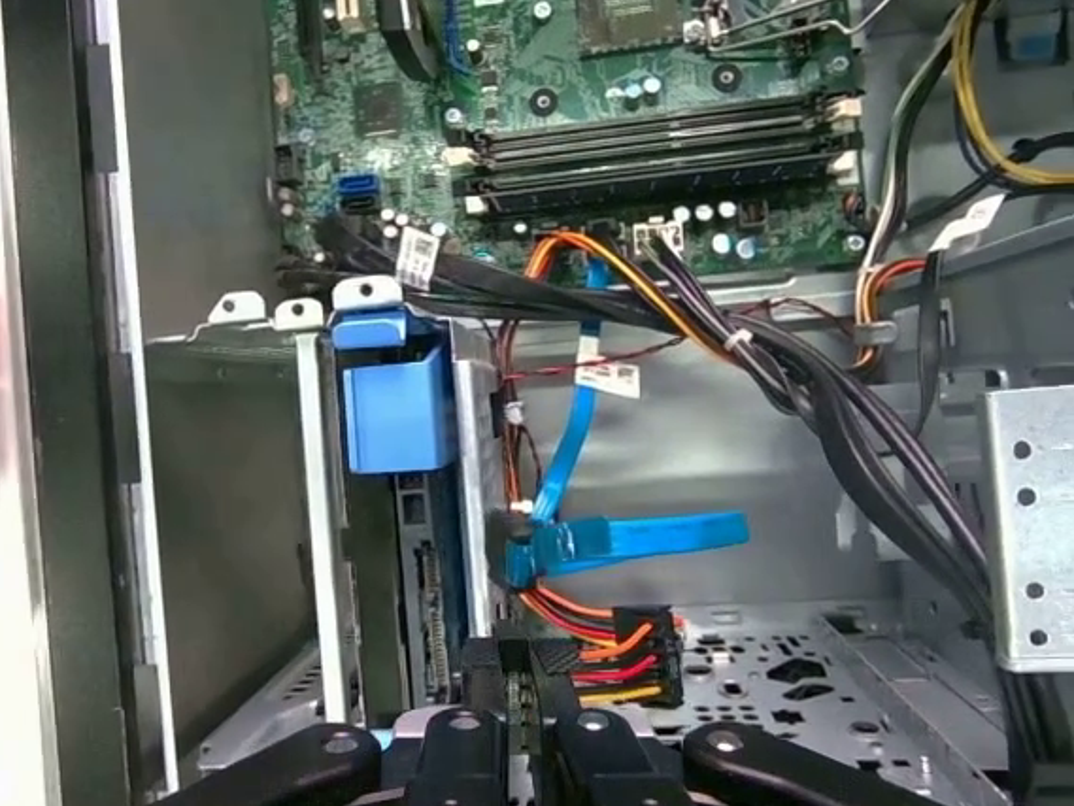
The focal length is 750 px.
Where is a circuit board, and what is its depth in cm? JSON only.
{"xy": [570, 29], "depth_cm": 31.4}
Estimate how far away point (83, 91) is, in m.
0.18
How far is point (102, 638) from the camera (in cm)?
17.6
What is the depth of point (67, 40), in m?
0.18
